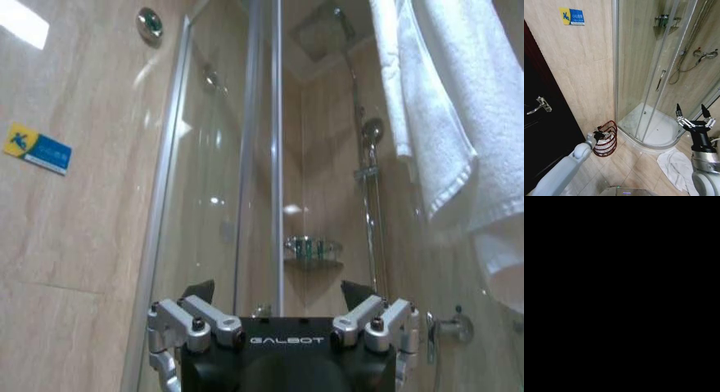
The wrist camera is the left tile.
[request] Measure how much further back the surface at (93, 96) is relative to the white towel near (438, 115).
A. 724 millimeters B. 346 millimeters C. 165 millimeters
[reply] B. 346 millimeters
[request] Tell me by how much the surface at (371, 176) is farther from the camera than the surface at (246, 162).
A. 1385 millimeters B. 363 millimeters C. 709 millimeters
[reply] C. 709 millimeters
[request] Compute the depth of the surface at (382, 151) in camera coordinates.
A. 12126 millimeters B. 5803 millimeters C. 2777 millimeters D. 1329 millimeters
[reply] D. 1329 millimeters
[request] What is the depth value of the surface at (95, 163)?
A. 1192 millimeters B. 2920 millimeters C. 761 millimeters D. 1866 millimeters
[reply] C. 761 millimeters
